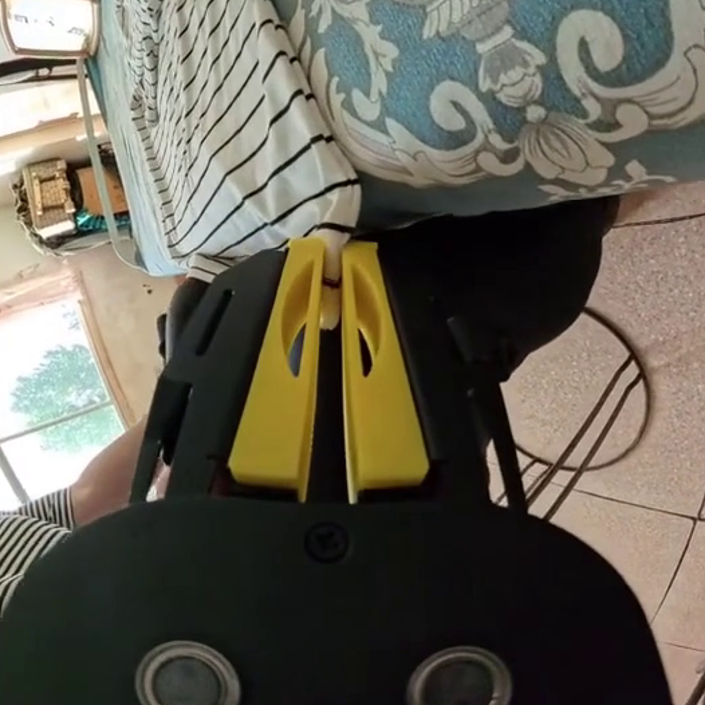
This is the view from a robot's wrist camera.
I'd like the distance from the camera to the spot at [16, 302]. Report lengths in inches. Roughly 107.0 inches.
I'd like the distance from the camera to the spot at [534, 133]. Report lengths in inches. Roughly 4.3 inches.
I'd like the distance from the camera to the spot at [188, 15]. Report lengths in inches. Roughly 9.8 inches.
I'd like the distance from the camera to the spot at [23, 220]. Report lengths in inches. Roughly 84.0 inches.
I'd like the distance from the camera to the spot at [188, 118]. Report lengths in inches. Roughly 13.0 inches.
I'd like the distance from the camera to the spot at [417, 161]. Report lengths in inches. Roughly 5.9 inches.
